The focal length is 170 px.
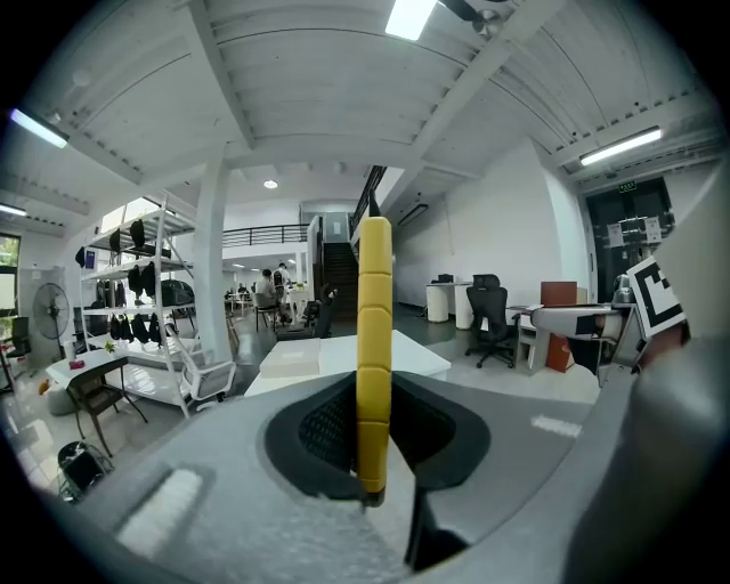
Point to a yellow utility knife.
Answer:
(372, 348)

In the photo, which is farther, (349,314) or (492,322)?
(349,314)

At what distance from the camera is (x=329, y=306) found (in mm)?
1323

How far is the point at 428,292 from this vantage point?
3.270 meters

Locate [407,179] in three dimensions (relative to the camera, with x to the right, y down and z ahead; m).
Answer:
(0.600, -1.620, 2.338)

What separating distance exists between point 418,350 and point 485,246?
8.201 feet

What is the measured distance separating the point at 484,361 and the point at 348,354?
6.811 feet

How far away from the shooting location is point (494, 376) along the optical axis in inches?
60.73

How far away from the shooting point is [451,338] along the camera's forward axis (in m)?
2.251

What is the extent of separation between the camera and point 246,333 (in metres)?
2.976

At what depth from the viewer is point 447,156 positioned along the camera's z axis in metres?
1.989

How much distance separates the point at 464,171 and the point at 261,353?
12.882 ft

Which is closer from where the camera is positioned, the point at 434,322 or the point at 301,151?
the point at 301,151

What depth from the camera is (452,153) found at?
1939 mm

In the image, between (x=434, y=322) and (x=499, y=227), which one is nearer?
(x=499, y=227)

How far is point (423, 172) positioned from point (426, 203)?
122.2 cm

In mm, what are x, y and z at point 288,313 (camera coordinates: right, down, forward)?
(-1830, 620, 3684)

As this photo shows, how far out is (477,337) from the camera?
1884 millimetres
